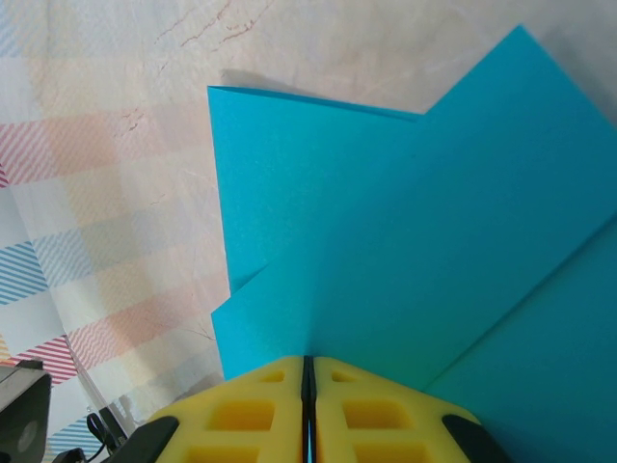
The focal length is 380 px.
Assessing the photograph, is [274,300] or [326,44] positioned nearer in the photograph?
[326,44]

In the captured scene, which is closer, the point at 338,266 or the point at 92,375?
the point at 338,266

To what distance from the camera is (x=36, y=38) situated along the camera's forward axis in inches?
7.25

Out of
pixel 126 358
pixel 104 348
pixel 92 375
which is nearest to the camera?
pixel 126 358

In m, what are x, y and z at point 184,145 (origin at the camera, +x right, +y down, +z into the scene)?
(-0.034, -0.025, 0.107)

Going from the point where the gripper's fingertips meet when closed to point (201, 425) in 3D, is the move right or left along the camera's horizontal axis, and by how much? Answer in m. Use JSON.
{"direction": "left", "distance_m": 0.018}

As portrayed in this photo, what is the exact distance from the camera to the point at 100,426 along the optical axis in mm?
479

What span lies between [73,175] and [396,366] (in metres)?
0.218

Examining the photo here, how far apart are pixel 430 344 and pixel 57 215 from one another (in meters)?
0.328

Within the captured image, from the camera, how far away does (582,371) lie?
4.8cm

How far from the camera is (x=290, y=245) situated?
0.268ft

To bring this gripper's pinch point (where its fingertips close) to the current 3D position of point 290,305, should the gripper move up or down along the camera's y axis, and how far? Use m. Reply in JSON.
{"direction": "up", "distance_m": 0.018}

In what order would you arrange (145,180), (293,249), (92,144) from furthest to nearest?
(92,144) → (145,180) → (293,249)

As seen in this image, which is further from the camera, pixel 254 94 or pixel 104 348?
pixel 104 348

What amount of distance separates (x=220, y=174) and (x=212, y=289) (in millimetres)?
47

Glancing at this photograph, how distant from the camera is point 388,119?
56 mm

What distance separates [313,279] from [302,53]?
43 millimetres

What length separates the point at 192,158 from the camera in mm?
107

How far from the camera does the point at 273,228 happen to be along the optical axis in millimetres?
85

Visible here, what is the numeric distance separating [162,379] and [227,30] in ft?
0.655

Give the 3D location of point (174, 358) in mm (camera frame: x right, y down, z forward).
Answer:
(-64, 61, 185)

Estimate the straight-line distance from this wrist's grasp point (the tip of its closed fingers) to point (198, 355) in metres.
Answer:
0.081

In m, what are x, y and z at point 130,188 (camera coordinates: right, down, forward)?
(-0.070, -0.018, 0.153)

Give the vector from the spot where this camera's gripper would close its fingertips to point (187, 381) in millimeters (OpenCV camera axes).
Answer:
(-57, 36, 88)

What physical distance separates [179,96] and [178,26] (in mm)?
17

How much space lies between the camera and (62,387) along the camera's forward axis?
65.4 cm

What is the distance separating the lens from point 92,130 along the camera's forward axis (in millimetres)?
166
